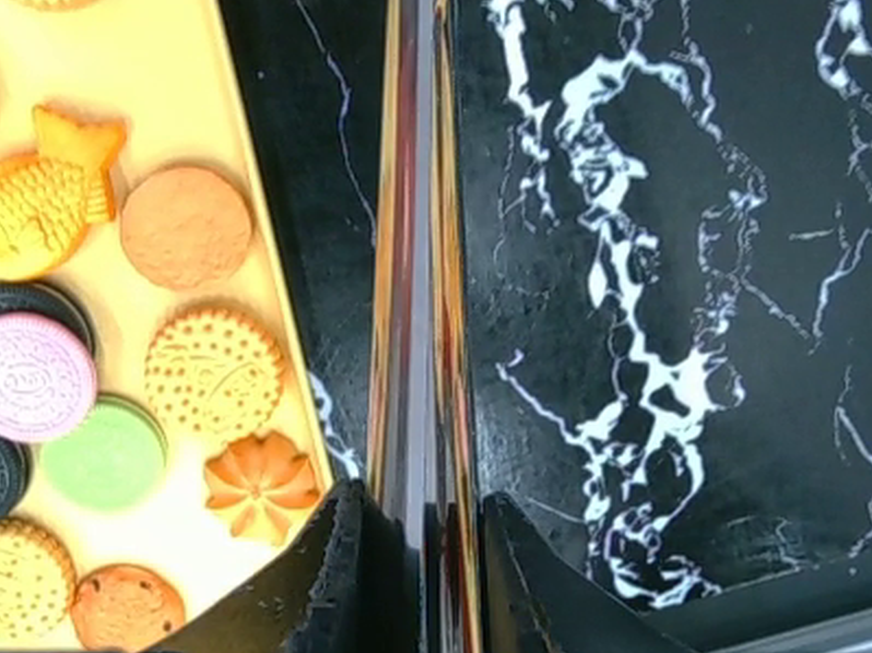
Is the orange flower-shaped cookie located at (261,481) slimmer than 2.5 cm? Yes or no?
no
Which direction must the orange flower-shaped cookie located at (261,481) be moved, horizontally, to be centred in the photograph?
right
